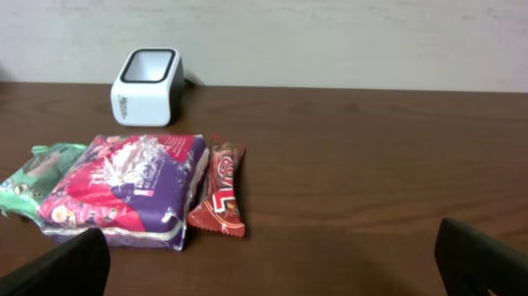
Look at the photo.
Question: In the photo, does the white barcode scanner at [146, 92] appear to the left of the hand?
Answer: Yes.

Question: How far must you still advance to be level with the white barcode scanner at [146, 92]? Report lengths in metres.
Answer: I'd say 0.37 metres.

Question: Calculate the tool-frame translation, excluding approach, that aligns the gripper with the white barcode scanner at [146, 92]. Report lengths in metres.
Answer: It's 0.17 metres to the left and 0.06 metres down.

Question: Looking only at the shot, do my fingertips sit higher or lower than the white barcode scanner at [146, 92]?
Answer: The fingertips are lower in the shot.

